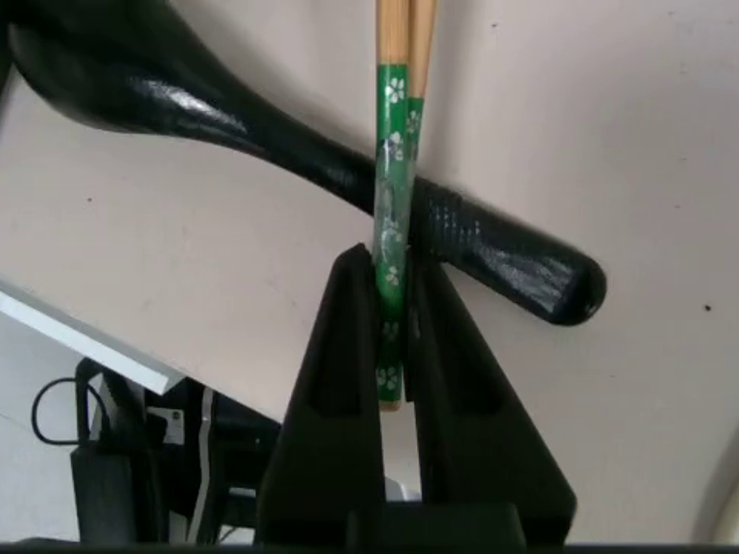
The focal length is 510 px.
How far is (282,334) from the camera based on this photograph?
0.14 m

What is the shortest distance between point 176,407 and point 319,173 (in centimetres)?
76.6

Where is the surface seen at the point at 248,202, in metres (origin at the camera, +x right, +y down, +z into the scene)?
(-0.032, -0.020, 0.134)

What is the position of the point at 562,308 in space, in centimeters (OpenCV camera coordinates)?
(4.5, 0.7, 11.9)

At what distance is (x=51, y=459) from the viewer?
105.2 cm

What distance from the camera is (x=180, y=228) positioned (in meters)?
0.14

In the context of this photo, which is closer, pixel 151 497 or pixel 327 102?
pixel 327 102

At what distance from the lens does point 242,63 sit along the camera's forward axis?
129 millimetres

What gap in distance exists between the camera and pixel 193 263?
0.14 metres

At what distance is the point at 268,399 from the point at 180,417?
72.2 centimetres

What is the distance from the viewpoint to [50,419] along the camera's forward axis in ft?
3.39

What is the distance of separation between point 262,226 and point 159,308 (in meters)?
0.04

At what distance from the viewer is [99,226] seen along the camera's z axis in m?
0.14

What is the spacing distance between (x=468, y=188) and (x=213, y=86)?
6.5 centimetres

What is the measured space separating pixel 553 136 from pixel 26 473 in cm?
131.6

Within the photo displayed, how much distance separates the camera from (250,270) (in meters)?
0.14

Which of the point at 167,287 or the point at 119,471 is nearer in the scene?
the point at 167,287

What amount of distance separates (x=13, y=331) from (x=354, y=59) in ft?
3.80

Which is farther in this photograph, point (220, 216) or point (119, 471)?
point (119, 471)

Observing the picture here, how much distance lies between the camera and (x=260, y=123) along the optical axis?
0.11 metres

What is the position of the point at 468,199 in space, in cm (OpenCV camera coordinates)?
(2.5, -1.9, 12.7)
